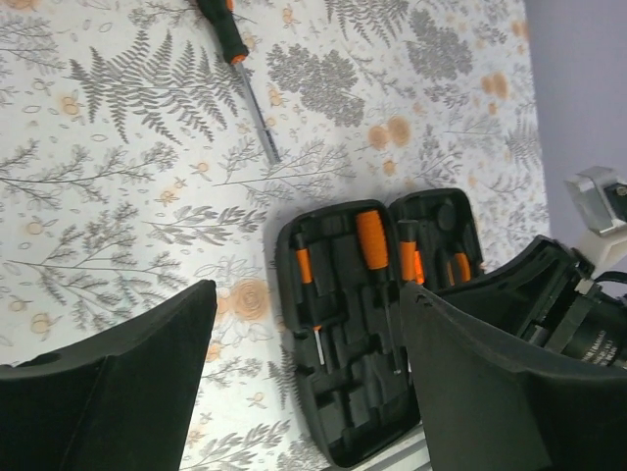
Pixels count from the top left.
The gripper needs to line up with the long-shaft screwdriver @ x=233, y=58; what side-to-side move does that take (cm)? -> 7 left
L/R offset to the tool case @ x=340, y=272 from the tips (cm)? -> 3 right
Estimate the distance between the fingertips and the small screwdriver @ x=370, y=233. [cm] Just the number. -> 26
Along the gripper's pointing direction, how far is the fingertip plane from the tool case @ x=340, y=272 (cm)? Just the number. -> 14
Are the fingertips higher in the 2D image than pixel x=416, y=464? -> yes
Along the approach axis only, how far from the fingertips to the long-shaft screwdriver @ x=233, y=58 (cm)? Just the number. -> 27
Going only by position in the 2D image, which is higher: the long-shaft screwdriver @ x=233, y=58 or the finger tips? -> the long-shaft screwdriver @ x=233, y=58
